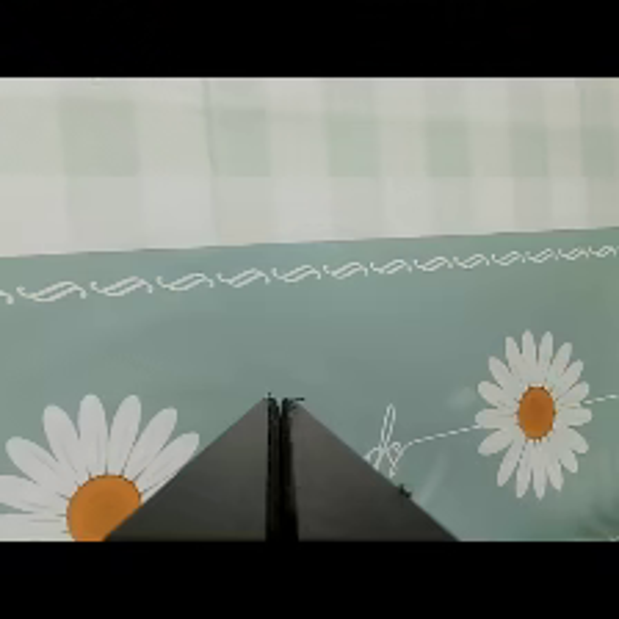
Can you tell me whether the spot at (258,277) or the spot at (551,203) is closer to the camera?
spot at (258,277)
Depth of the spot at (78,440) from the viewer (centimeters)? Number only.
32.5
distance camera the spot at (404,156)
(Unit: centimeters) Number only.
42.1
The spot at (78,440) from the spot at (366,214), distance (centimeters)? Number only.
21.1
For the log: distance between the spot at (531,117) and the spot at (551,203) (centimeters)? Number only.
6.3
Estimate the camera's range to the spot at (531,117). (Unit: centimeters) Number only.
47.4
